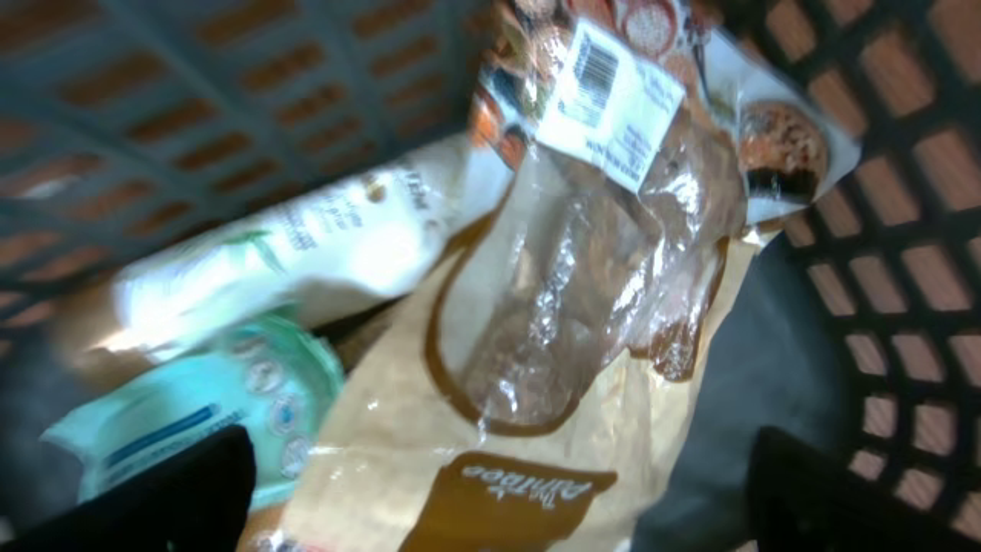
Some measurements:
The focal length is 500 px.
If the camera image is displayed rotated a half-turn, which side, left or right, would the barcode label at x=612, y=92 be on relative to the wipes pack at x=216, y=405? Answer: left
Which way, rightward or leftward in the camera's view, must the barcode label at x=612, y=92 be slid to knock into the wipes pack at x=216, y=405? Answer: leftward
